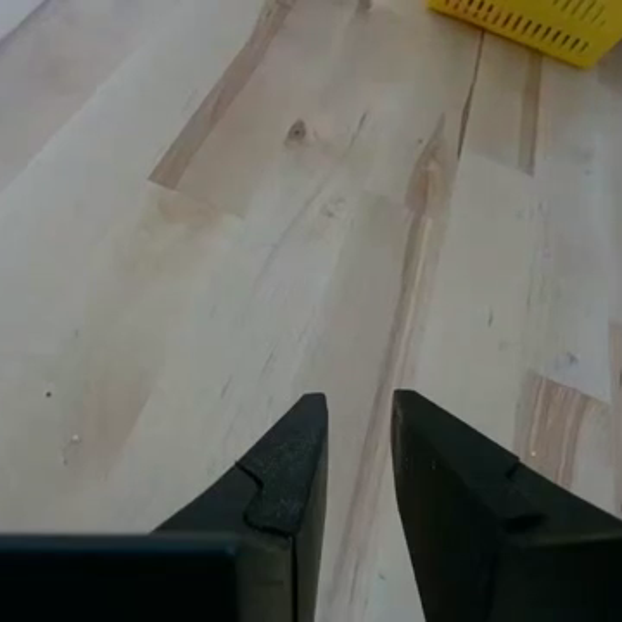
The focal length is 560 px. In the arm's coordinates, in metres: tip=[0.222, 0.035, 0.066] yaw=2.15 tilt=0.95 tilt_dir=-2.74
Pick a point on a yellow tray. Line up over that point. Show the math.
Yellow tray: at (571, 28)
Spot straight below the gripper: (278, 515)
Gap right in the picture ≈ 0.185 m
Gap up in the picture ≈ 0.321 m
Picture right, in the arm's axes = (cos(yaw), sin(yaw)) = (cos(2.15), sin(2.15)) = (-0.547, 0.837)
Picture up, in the arm's axes = (-sin(yaw), cos(yaw)) = (-0.837, -0.547)
Move = gap right · picture right + gap up · picture up = 0.185 · (-0.547, 0.837) + 0.321 · (-0.837, -0.547) = (-0.370, -0.021) m
Target = tip + move = (0.222, 0.035) + (-0.370, -0.021) = (-0.148, 0.014) m
Distance to move = √((-0.370)² + (-0.021)²) = 0.371 m
Already lined up (within 0.02 m)? 0.371 ≥ 0.02, so no
